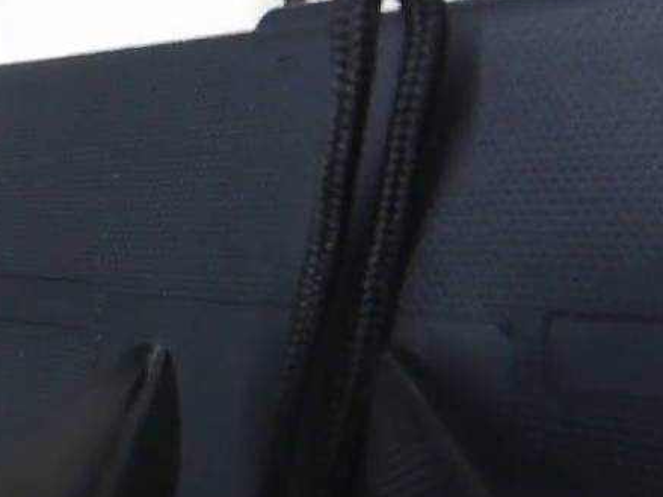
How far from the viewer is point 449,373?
133mm

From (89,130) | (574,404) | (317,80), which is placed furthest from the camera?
(89,130)

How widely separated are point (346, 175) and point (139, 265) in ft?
0.198

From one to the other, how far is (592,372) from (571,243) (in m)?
0.021

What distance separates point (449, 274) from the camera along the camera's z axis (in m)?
0.135

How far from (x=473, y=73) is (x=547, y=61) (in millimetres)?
13

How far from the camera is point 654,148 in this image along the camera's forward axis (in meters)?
0.123

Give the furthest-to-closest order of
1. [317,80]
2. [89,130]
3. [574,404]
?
[89,130], [317,80], [574,404]

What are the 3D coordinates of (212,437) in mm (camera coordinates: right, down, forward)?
(-25, 39, 154)

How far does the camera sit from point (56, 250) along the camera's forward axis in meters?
0.182

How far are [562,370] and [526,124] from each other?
42 mm

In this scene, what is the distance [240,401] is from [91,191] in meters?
0.067

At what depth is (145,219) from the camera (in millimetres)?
170

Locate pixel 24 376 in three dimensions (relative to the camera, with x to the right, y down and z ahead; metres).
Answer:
(-0.077, 0.032, 0.183)

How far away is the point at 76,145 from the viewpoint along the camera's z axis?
0.183 meters

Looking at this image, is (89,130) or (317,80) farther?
(89,130)

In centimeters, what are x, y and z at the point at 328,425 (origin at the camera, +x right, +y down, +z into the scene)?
(-0.1, 3.3, 13.8)

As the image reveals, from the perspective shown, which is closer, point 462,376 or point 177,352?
point 462,376

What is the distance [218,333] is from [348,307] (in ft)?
0.107

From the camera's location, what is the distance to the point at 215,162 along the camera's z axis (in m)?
0.162

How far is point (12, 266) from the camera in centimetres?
19.0

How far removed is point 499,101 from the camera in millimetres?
135

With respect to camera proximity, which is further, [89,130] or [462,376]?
[89,130]
